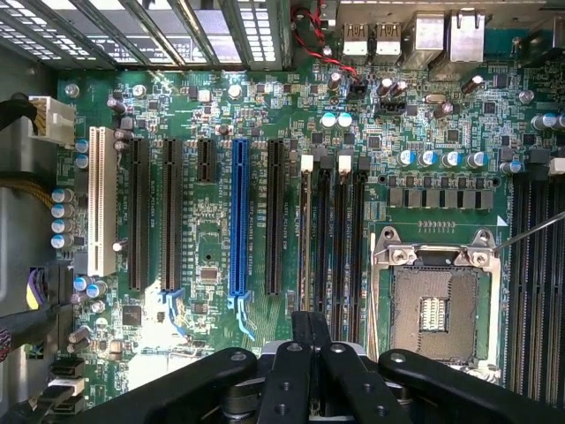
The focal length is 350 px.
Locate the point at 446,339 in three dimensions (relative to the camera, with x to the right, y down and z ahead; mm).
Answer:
(97, 73, 204)

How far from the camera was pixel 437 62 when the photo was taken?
0.619ft

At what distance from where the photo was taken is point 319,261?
0.21 metres

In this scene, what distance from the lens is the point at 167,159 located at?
203 millimetres

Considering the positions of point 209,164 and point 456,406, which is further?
point 209,164

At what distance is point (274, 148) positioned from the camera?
7.96 inches

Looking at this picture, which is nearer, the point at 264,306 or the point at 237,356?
the point at 237,356

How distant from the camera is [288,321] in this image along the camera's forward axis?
210 mm

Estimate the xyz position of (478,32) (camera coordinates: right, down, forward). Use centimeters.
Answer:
(9.9, -9.2, 17.3)

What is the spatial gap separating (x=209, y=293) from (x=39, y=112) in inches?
5.40

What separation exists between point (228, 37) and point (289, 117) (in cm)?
6.1

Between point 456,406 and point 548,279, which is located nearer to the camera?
point 456,406

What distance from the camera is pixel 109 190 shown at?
0.20m

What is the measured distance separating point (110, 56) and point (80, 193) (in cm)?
8.2

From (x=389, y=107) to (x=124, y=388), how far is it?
0.23 m

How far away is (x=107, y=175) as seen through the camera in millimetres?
201

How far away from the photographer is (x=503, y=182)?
7.96 inches
